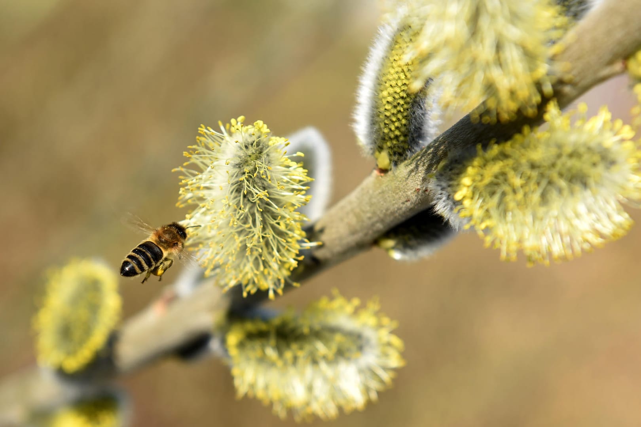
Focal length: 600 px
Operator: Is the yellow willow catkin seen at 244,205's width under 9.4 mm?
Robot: No.
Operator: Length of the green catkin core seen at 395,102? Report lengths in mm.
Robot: 21 mm.
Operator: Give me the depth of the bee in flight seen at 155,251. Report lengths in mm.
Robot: 114 mm.
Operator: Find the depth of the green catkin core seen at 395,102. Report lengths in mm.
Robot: 89 mm.
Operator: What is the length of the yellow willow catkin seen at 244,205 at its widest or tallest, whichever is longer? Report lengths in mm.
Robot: 29 mm.
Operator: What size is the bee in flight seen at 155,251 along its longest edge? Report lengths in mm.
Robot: 17 mm.
